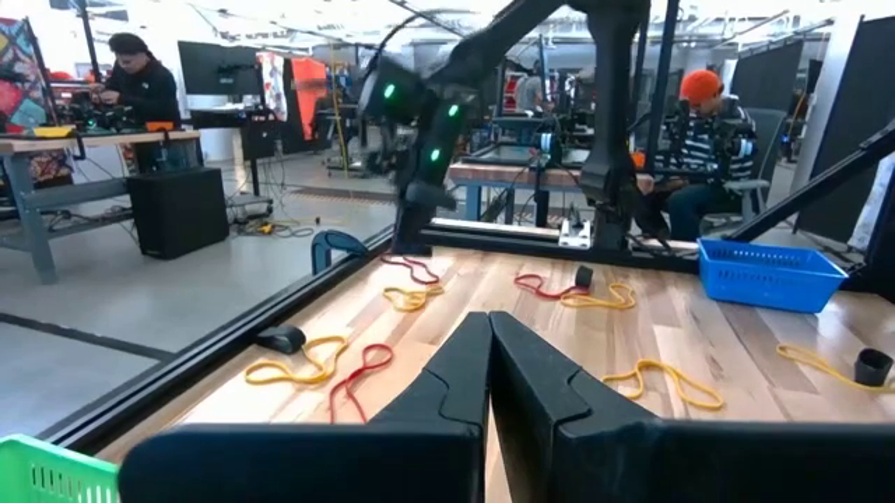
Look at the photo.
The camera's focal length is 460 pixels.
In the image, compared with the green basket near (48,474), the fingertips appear higher.
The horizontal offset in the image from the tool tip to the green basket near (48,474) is 23.3 cm to the left.
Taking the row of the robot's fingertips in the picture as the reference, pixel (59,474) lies below it.
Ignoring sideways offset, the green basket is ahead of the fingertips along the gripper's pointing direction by 9.5 cm.
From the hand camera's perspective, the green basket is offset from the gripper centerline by 14.3 cm down.
